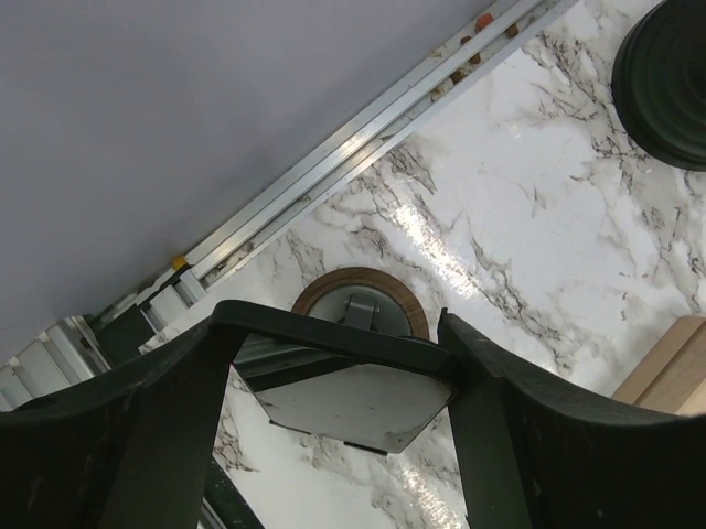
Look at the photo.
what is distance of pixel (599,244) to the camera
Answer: 27.2 centimetres
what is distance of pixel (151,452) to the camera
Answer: 8.7 centimetres
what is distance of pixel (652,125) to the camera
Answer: 26.0 centimetres
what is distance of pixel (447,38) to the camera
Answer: 30.9 centimetres
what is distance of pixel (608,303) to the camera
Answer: 27.0 centimetres
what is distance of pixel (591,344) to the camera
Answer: 27.1 centimetres
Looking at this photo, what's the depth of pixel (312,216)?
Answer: 29.3 centimetres
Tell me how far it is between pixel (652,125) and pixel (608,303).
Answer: 11.2 centimetres
